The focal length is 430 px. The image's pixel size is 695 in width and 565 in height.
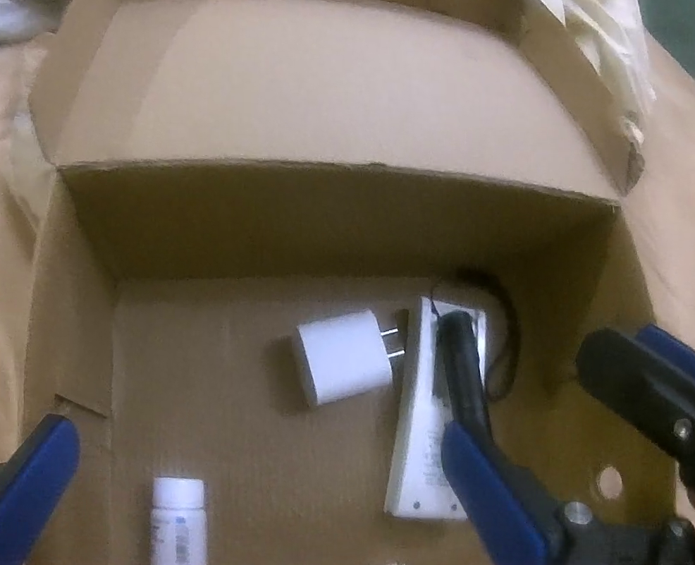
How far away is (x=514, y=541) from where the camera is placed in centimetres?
7.1

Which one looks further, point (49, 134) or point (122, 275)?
point (122, 275)

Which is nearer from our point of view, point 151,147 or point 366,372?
point 151,147

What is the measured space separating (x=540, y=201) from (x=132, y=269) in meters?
0.212

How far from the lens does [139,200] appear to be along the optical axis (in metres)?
0.156

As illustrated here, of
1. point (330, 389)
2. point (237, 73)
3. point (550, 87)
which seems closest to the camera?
point (237, 73)

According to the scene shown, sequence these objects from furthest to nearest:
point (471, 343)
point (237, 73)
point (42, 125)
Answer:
point (471, 343) → point (237, 73) → point (42, 125)

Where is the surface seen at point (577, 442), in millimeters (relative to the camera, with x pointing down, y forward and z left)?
(98, 238, -152)

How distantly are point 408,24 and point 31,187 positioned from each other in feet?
0.833

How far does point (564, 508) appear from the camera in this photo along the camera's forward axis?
72mm

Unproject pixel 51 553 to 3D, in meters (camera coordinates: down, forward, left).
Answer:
(0.093, 0.100, 0.094)

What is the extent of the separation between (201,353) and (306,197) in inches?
4.12

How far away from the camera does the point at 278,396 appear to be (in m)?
0.223

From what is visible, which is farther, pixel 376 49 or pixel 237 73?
pixel 376 49

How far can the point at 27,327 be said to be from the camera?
107 mm

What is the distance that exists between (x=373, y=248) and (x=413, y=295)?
0.053 metres

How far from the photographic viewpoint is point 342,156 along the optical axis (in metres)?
0.164

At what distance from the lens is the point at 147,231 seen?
178 millimetres

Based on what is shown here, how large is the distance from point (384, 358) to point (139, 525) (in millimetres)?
153

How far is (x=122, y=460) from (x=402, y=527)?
15.5 cm

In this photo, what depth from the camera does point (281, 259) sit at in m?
0.226

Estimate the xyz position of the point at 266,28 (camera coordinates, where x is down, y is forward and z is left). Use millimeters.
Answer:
(-137, 203, 38)

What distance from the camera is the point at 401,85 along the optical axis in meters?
0.201
